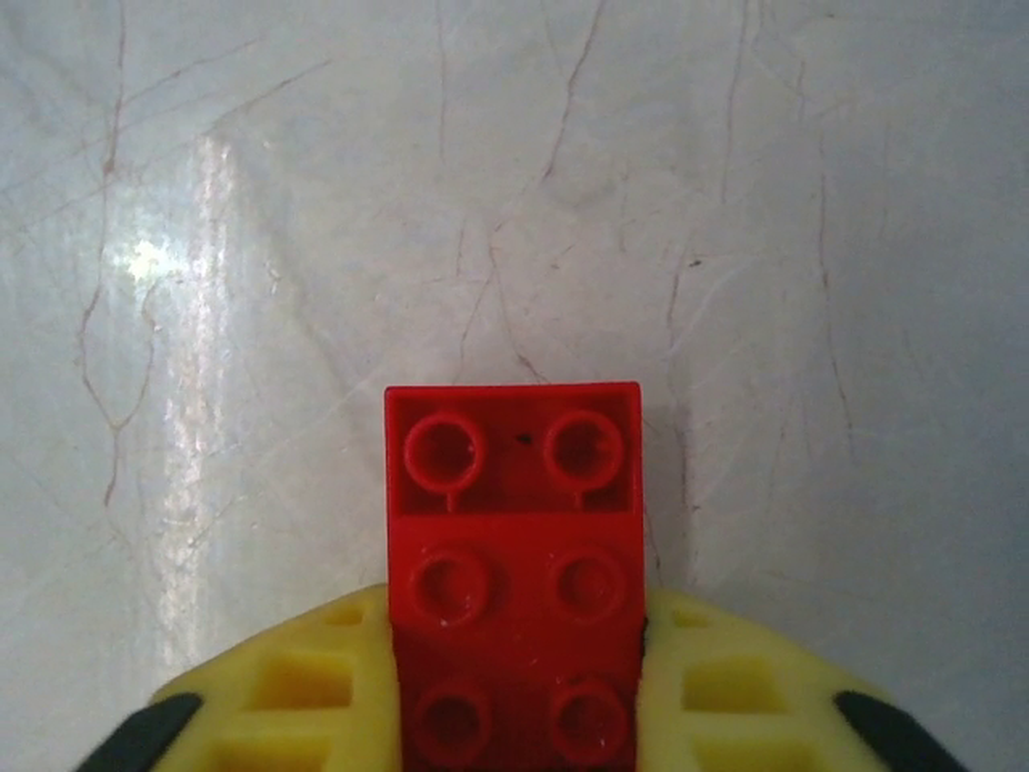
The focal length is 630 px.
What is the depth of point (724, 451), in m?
0.10
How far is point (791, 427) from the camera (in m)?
0.10
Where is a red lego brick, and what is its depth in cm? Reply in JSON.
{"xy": [516, 491], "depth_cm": 8.0}
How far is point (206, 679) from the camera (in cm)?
7.0
